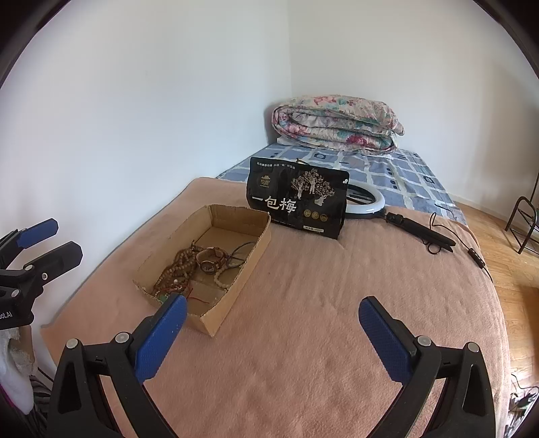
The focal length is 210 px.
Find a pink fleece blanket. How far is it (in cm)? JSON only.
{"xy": [290, 364], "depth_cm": 24.3}
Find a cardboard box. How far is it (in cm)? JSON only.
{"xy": [223, 227], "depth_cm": 48.5}
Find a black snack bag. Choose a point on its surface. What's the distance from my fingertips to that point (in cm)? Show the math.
Where the fingertips would meet: at (272, 291), depth: about 12.9 cm
Black snack bag: at (302, 196), depth: about 45.0 cm
Ahead = object depth - fingertip depth = 45.0 - 12.9 = 32.1 cm
Right of the fingertips: about 6.8 cm
Down from the fingertips: about -11.9 cm
Total distance = sqrt(ahead^2 + right^2 + down^2) = sqrt(32.1^2 + 6.8^2 + (-11.9)^2) = 34.9 cm
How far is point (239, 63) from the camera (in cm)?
71.1
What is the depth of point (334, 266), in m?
0.386
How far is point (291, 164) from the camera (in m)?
0.433
